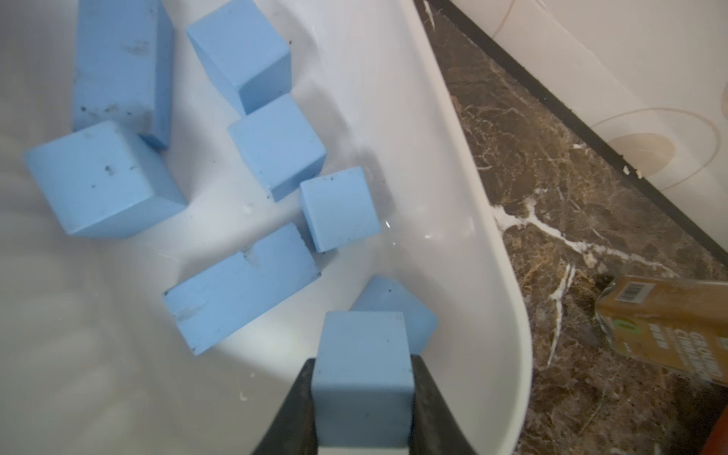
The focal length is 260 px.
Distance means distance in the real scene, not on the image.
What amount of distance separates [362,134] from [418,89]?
0.050m

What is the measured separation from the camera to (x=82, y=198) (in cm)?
8.9

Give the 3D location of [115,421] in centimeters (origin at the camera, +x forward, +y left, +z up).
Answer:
(10.9, 10.6, -7.8)

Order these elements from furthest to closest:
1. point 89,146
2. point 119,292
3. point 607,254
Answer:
point 607,254, point 119,292, point 89,146

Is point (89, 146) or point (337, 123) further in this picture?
point (337, 123)

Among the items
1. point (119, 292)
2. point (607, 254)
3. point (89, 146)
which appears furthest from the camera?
point (607, 254)

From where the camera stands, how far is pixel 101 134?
0.092m

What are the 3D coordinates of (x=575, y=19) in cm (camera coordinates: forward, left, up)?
(18.4, -15.4, 13.9)

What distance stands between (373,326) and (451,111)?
7.8 cm

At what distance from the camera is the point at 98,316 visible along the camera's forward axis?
110mm

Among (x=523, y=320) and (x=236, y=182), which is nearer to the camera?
(x=523, y=320)

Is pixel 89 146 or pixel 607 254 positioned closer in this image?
pixel 89 146

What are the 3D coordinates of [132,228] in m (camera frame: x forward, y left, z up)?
(0.108, 0.098, -0.001)

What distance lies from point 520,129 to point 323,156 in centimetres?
15.7

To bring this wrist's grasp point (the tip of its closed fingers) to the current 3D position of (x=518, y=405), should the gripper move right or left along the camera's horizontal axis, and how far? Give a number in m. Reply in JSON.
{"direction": "right", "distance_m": 0.055}

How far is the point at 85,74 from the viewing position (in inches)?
4.10

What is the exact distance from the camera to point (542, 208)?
18.7 cm

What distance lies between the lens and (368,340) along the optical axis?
0.085 metres

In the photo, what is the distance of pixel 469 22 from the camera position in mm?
204

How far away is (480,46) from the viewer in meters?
0.188

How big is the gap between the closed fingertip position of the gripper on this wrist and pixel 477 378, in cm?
4.7

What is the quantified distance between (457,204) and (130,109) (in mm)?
141

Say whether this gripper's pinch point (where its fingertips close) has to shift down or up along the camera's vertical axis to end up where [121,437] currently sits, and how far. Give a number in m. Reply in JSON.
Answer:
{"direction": "down", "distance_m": 0.034}

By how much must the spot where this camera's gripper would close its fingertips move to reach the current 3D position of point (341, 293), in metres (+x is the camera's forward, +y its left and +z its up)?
(0.044, 0.012, 0.016)

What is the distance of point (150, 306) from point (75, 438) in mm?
53

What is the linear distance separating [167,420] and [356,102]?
16.8cm

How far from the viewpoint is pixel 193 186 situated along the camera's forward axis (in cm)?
12.4
